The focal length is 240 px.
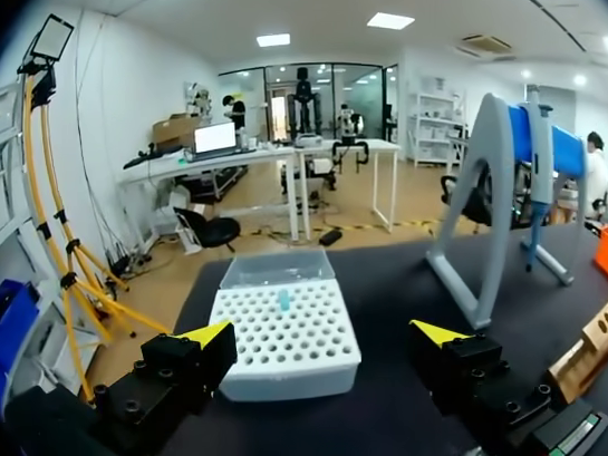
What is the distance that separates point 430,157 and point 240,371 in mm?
4888

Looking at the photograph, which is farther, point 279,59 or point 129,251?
point 279,59

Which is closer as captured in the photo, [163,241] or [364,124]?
[163,241]

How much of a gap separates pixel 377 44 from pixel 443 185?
416.3cm

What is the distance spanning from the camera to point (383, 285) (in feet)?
1.05

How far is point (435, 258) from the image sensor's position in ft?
1.12

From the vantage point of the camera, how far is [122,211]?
1865 mm

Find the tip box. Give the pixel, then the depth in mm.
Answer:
(289, 338), 181 mm

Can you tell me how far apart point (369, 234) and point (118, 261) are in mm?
2319

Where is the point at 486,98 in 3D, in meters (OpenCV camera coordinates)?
(0.194, -0.145, 0.171)

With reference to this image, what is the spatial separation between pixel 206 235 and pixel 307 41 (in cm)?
444.6

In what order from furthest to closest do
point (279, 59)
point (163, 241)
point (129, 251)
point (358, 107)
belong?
point (358, 107), point (279, 59), point (163, 241), point (129, 251)

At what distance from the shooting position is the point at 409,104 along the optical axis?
3829 millimetres

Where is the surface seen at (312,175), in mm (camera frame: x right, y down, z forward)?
(114, -696, 3094)

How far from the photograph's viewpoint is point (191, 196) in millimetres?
2831

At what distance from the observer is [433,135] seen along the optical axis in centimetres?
388.1

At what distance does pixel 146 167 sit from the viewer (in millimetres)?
1534

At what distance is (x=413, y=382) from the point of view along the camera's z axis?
18.3 centimetres
